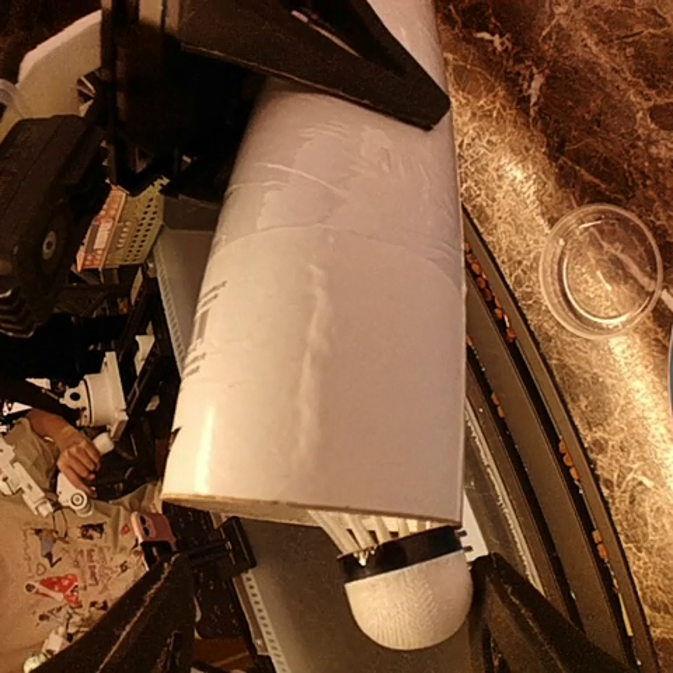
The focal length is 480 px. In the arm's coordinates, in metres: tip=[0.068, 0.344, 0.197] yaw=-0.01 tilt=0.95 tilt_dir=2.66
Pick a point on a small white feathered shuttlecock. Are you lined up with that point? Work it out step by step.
Small white feathered shuttlecock: at (405, 600)
Spot straight below the gripper: (622, 421)
Error right in the picture ≈ 0.017 m (measured in the arm's xy plane; from this camera angle, the point appears left of the landing spot)
Error up in the picture ≈ 0.002 m
Picture right, in the arm's axes = (cos(yaw), sin(yaw)) = (cos(-0.01), sin(-0.01)) = (1.000, -0.010)
Picture up, in the arm's axes = (-sin(yaw), cos(yaw)) = (0.010, 1.000)
Move = error right × picture right + error up × picture up = 0.017 × (1.000, -0.010) + 0.002 × (0.010, 1.000) = (0.017, 0.002) m
New position = tip + move = (0.068, 0.344) + (0.017, 0.002) = (0.085, 0.346) m
Distance to move = √(0.017² + 0.002²) = 0.017 m
Lined up (within 0.02 m)? 0.017 < 0.02, so yes
